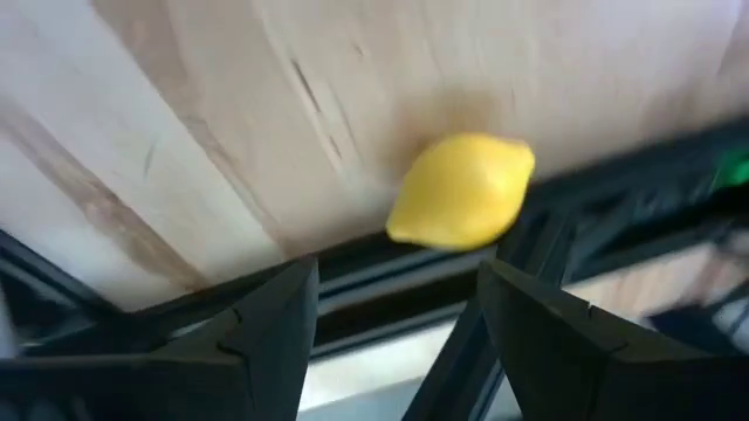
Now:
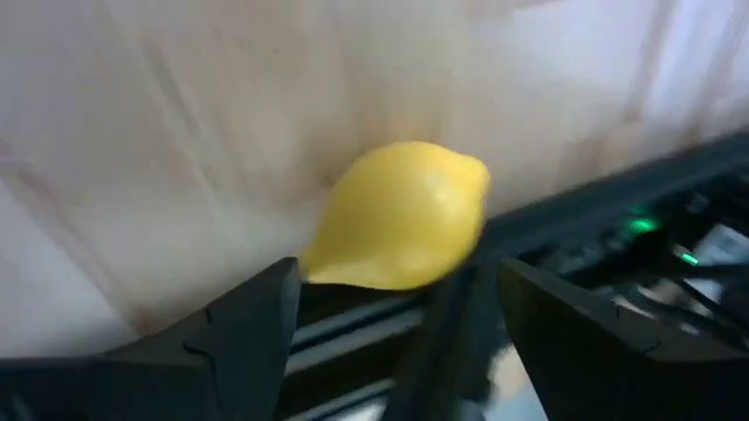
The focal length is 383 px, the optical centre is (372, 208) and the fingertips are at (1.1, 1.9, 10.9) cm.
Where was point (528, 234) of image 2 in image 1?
[601, 186]
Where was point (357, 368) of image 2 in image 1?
[441, 292]
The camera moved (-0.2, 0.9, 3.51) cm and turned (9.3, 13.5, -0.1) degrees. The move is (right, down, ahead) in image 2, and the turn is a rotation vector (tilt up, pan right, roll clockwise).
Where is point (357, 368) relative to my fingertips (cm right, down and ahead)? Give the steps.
In image 1: (441, 292)
Lens distortion: small, but the shift is too small to rely on once the turn is undone
Estimated depth ≈ 14.8 cm
Right of the camera = (x - centre x) · depth / focal length = (357 - 372) · 14.8 / 383 = -0.6 cm
Down from the camera = (y - centre y) · depth / focal length = (368 - 208) · 14.8 / 383 = 6.2 cm
Offset = (right, down, depth) - fingertips = (-0.6, 6.2, 14.8) - (1.1, 1.9, 10.9) = (-1.7, 4.3, 3.9) cm
Between the fingers? no
